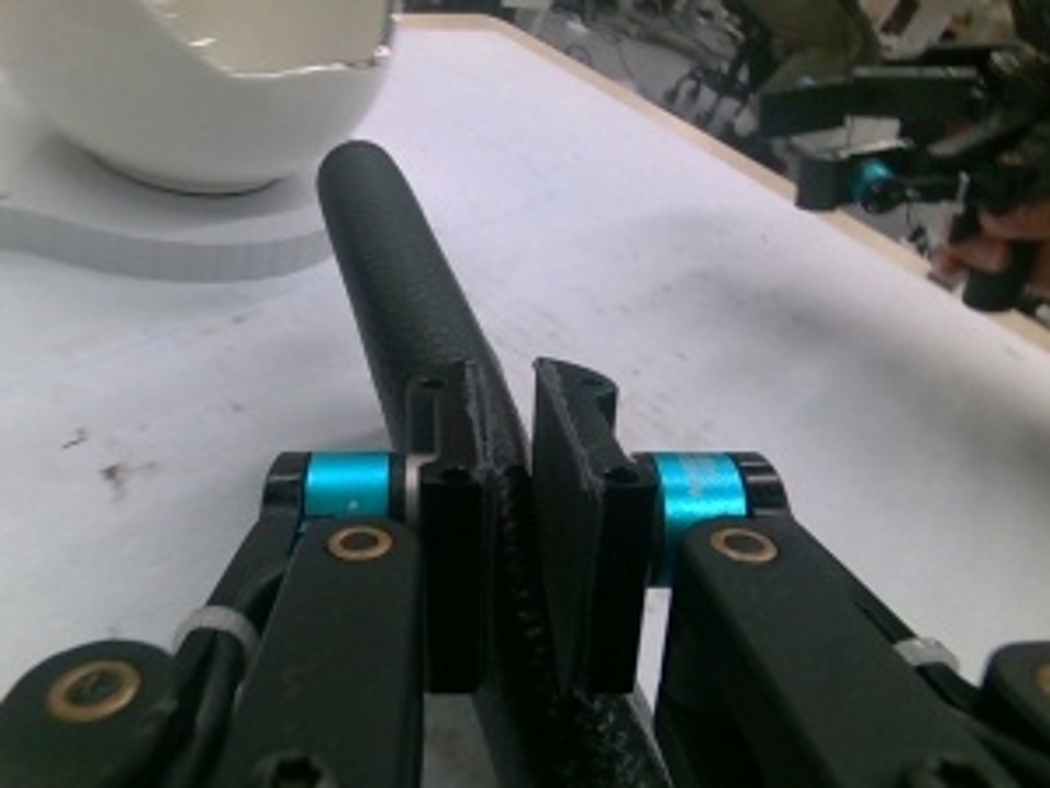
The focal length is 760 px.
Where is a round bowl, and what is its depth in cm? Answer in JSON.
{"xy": [208, 92], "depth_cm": 21.9}
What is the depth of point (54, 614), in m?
0.160
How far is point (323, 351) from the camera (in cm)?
24.9
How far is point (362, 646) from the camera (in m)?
0.060
